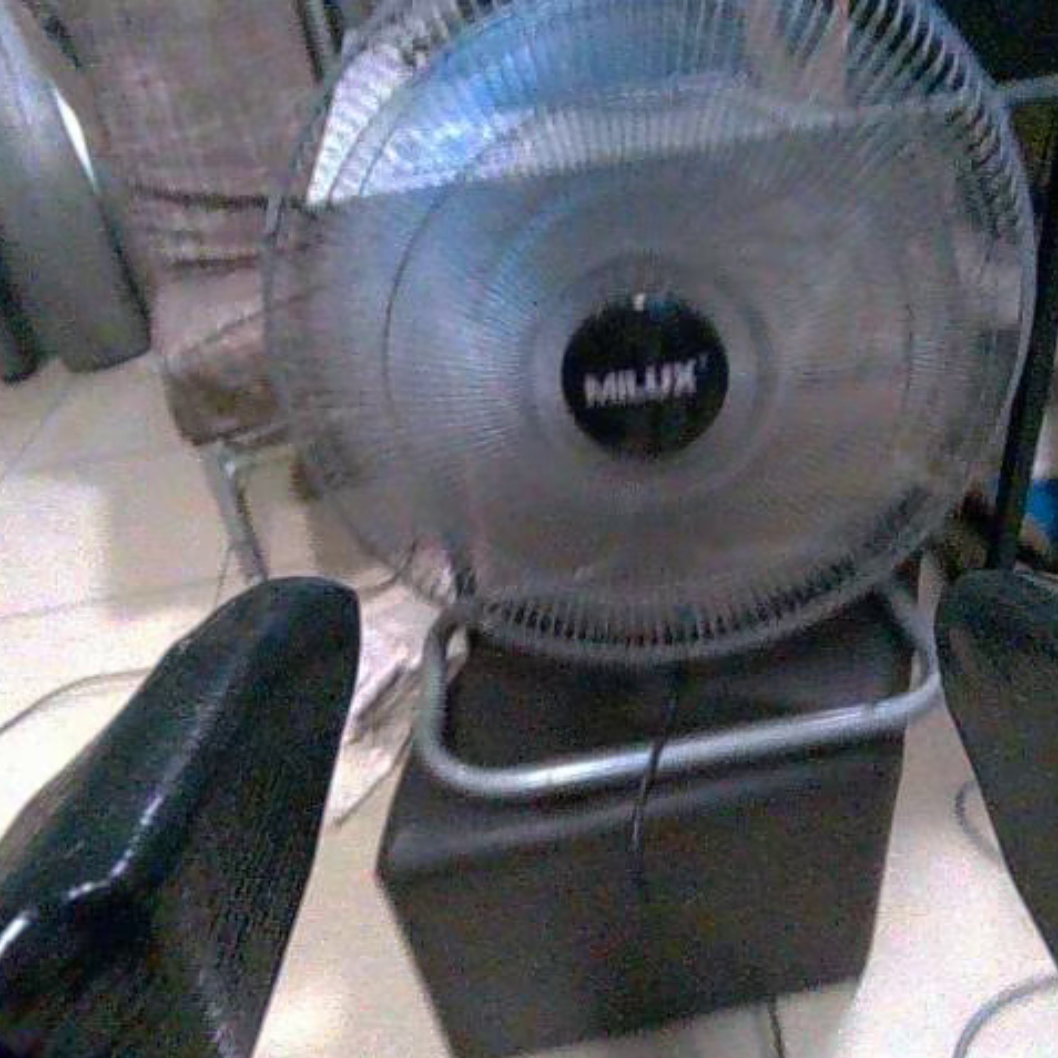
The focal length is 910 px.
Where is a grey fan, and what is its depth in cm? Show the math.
Location: (650, 333)
Edges: (271, 331), (1023, 331)
Size in the image = 1023 - 271 = 752 px
True size ≈ 42.0 cm
Depth = focal length * true size / size in the image = 910 * 42.0 / 752 = 50.8 cm
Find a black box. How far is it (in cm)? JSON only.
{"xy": [653, 866], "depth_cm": 63.3}
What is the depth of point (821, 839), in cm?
65.1
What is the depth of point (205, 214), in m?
1.30
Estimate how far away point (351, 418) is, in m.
0.51
